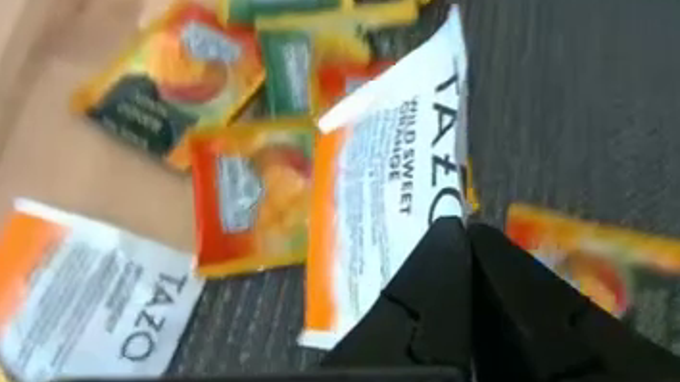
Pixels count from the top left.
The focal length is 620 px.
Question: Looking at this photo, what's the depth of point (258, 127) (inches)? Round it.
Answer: approx. 11in

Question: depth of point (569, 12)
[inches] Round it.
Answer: approx. 12in

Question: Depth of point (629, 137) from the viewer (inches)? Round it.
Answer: approx. 11in

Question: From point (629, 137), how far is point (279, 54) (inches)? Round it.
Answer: approx. 6in

